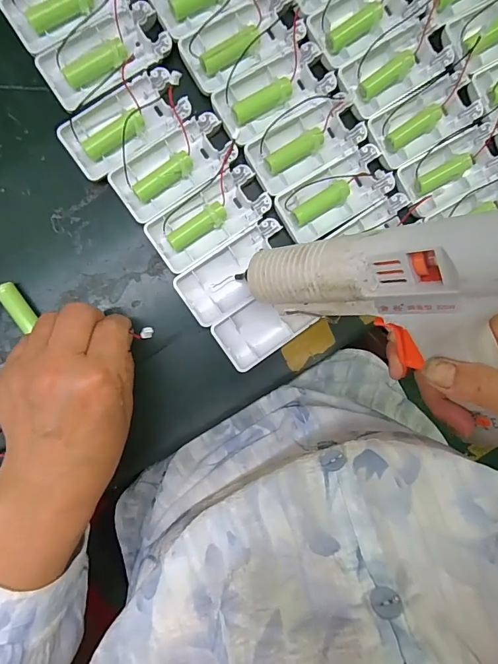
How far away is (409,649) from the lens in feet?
0.508

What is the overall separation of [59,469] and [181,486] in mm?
125

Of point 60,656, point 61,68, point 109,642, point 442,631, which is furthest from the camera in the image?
point 61,68

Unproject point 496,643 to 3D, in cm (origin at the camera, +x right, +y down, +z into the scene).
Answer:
(9.9, 12.5, 15.9)

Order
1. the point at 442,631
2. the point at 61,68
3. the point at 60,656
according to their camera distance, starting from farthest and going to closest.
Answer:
the point at 61,68 → the point at 60,656 → the point at 442,631

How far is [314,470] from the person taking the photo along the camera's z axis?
220mm

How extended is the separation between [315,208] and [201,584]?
0.266m

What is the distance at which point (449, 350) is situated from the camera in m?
0.231

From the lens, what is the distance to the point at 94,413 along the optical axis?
22.8 centimetres

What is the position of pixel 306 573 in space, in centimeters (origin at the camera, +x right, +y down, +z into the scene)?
(2.8, 11.9, 19.5)

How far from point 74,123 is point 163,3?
112 millimetres

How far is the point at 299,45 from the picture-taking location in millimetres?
306

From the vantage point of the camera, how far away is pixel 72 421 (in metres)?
0.225

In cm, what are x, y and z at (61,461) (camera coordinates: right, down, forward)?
(-10.6, 7.4, 22.4)

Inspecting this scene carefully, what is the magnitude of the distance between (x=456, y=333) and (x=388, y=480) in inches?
3.51

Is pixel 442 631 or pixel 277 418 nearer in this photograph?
pixel 442 631

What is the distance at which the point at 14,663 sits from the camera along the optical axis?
22.8 cm

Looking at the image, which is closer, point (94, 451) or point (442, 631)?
point (442, 631)

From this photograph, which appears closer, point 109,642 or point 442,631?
point 442,631

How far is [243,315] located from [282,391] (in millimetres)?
89

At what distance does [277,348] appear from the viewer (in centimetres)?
31.5

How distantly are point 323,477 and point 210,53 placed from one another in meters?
0.310

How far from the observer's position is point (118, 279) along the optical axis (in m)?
0.311
